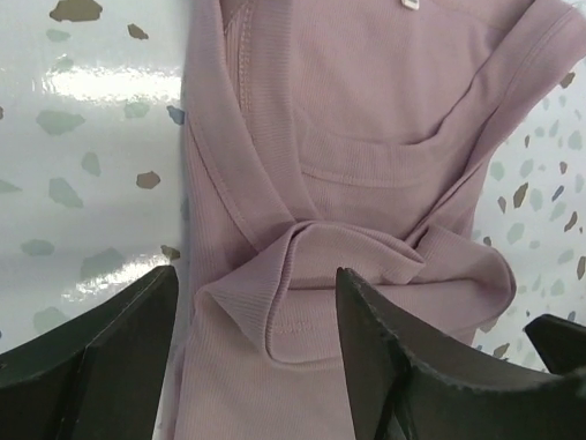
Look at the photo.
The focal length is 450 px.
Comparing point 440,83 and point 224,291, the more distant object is point 440,83.
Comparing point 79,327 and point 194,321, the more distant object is point 194,321.
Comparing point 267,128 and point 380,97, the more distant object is point 380,97.
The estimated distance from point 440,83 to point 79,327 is 24.6 centimeters.
